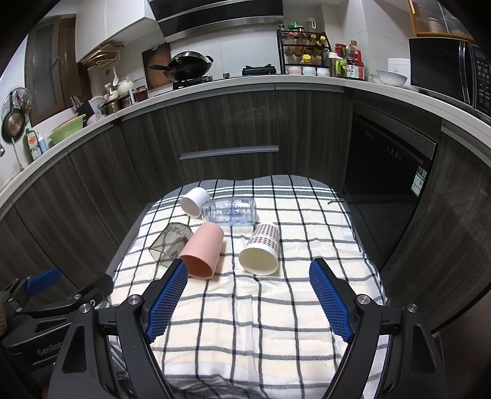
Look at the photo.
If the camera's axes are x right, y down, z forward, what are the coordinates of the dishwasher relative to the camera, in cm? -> (50.9, -19.2, 51.1)
